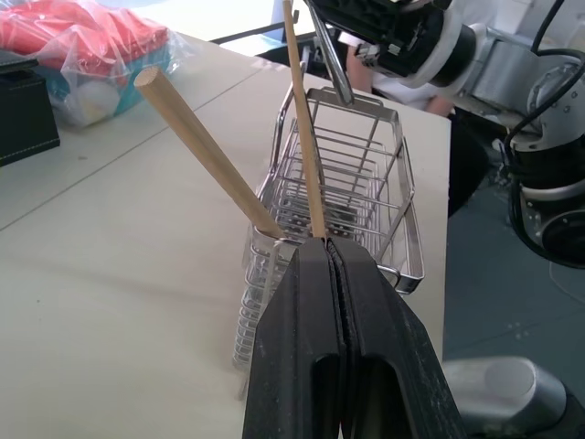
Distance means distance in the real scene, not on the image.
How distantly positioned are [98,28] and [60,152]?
0.16 m

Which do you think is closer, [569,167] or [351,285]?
[351,285]

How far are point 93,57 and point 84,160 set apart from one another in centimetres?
11.7

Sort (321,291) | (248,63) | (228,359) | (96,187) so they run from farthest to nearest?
(248,63)
(96,187)
(228,359)
(321,291)

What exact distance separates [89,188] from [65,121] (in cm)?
13.2

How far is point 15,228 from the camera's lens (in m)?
0.31

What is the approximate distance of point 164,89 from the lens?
10.2cm

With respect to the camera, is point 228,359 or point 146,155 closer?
point 228,359

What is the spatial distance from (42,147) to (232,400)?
34.5 centimetres

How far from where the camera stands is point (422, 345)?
0.06 metres

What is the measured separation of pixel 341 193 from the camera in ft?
1.11

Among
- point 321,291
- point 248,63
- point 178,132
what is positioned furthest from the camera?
point 248,63

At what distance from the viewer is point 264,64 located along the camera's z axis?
746 millimetres

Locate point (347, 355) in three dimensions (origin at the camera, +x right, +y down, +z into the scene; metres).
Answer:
(0.010, 0.022, 0.060)

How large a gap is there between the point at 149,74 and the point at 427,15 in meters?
0.23

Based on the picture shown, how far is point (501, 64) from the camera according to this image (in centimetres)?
27.1

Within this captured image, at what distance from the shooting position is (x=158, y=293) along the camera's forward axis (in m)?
0.29

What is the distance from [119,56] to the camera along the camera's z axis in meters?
0.43

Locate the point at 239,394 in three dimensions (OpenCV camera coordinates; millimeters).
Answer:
(-34, 117, 244)

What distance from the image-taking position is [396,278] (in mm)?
162

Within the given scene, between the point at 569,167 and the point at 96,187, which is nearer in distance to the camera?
the point at 569,167

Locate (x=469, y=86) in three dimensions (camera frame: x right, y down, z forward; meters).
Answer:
(0.141, -0.108, 0.281)
